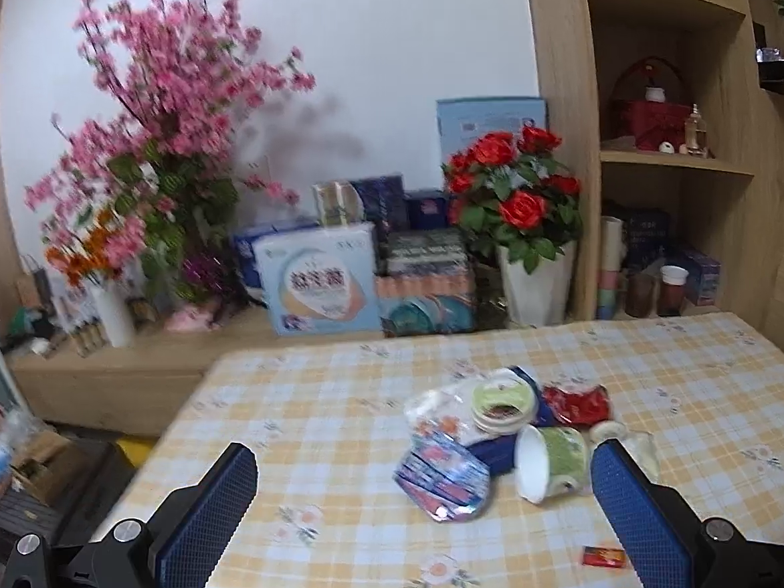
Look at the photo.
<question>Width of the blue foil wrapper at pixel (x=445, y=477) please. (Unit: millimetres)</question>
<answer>I'd say 87 mm.</answer>
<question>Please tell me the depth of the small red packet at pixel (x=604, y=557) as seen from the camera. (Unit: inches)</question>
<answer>Around 13.8 in.</answer>
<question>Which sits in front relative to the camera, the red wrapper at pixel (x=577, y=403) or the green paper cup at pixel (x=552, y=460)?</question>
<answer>The green paper cup, it seems.</answer>
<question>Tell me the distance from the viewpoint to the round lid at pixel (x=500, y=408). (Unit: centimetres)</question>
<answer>Estimated at 50.0 cm.</answer>
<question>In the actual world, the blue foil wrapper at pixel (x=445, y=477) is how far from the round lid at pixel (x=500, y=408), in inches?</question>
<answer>Roughly 4.4 in in a straight line.</answer>
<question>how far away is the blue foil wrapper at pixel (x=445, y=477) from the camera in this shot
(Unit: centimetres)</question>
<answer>Somewhere near 45.7 cm.</answer>
